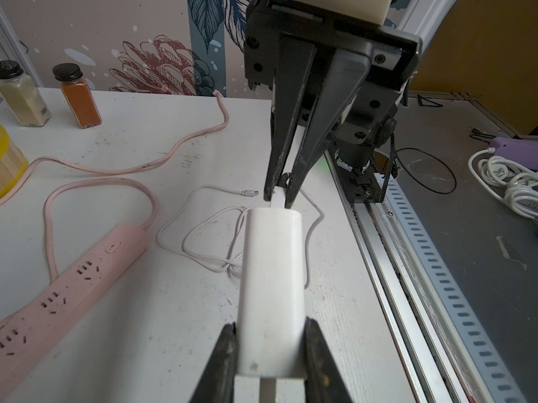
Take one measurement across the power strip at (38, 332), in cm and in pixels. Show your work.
True size ≈ 5.1 cm
Opposite edges: (18, 311), (52, 347)
Size in pixels = sqrt((52 - 18)^2 + (347 - 311)^2) = 50 px
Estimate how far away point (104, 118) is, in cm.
54.1
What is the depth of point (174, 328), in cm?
29.5
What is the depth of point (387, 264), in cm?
38.1
